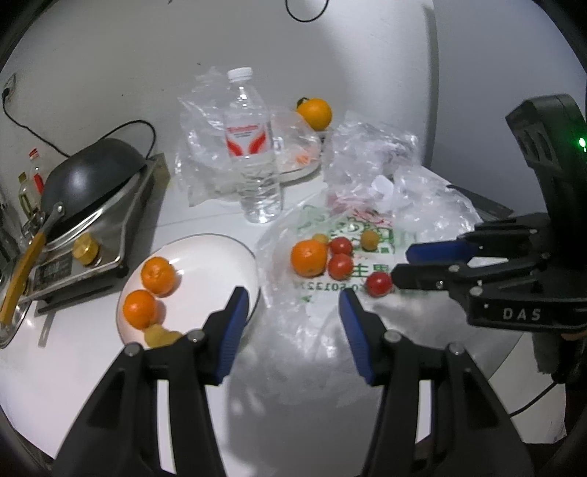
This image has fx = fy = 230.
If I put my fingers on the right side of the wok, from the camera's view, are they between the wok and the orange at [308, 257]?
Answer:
yes
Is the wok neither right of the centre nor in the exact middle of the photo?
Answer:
yes
